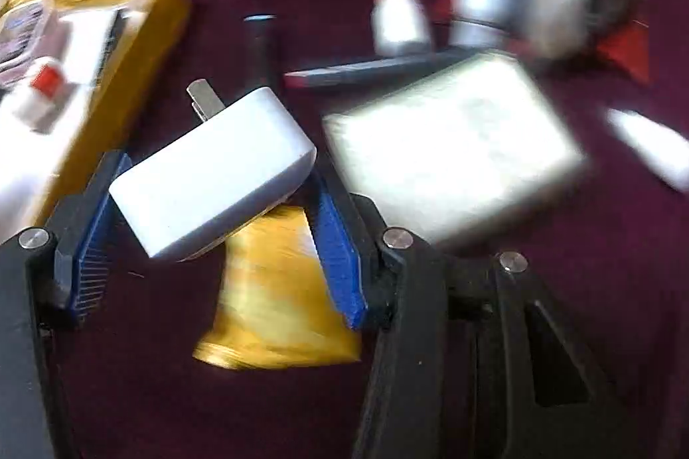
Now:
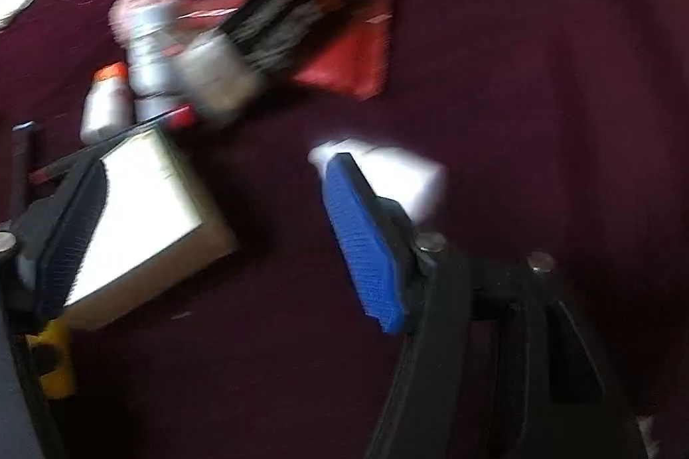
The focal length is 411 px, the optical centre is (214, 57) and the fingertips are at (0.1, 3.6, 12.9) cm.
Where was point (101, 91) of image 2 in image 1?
[392, 3]
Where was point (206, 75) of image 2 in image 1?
[556, 18]
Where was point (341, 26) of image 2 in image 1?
[630, 19]
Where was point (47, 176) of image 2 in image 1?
[312, 82]
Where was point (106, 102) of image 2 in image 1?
[407, 16]
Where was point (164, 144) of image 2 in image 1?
[528, 73]
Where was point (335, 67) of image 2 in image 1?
[626, 51]
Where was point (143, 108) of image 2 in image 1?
[459, 33]
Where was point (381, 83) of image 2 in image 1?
[647, 79]
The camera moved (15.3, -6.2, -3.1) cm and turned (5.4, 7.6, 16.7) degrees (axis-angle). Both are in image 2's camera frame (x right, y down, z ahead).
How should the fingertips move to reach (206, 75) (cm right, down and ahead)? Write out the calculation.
In image 1: (556, 18)
Lens distortion: too large to triangulate
Depth ≈ 21.8 cm
Right of the camera = (x - centre x) * depth / focal length = (206 - 214) * 21.8 / 411 = -0.4 cm
Down from the camera = (y - centre y) * depth / focal length = (75 - 57) * 21.8 / 411 = 1.0 cm
Offset = (right, down, depth) - fingertips = (-0.4, 1.0, 21.8) - (0.1, 3.6, 12.9) = (-0.5, -2.6, 8.9) cm
Is that point where the fingertips would close? no
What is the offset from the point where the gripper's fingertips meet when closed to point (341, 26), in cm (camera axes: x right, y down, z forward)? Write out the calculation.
In image 1: (630, 19)
Lens distortion: too large to triangulate
Depth ≈ 22.5 cm
Right of the camera ≈ 7.2 cm
Down from the camera ≈ -1.8 cm
Offset = (right, down, depth) - fingertips = (7.2, -1.8, 22.5) - (0.1, 3.6, 12.9) = (7.1, -5.4, 9.6) cm
Is that point where the fingertips would close? no
